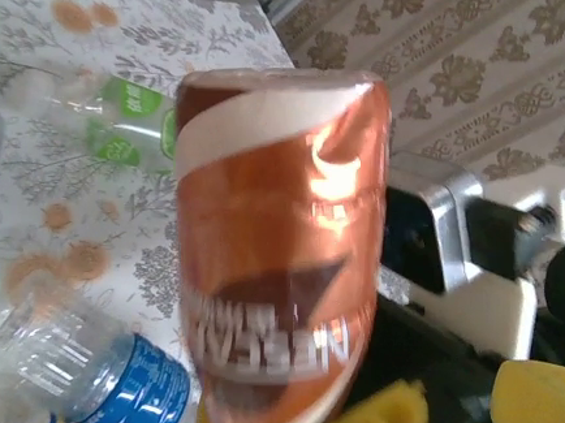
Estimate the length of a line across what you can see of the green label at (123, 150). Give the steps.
Actual span ≈ 2.9 cm
Opposite edges: (102, 145), (138, 155)
Apparent span = sqrt((138 - 102)^2 + (155 - 145)^2) = 37 px
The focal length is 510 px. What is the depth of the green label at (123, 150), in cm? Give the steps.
Distance from the camera = focal length * actual span / apparent span = 510 * 2.9 / 37 = 40.0 cm
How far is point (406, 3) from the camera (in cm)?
67.9
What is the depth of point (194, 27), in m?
0.599
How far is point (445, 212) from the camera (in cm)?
15.8
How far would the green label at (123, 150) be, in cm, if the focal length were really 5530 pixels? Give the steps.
Distance from the camera = focal length * actual span / apparent span = 5530 * 2.9 / 37 = 433.4 cm
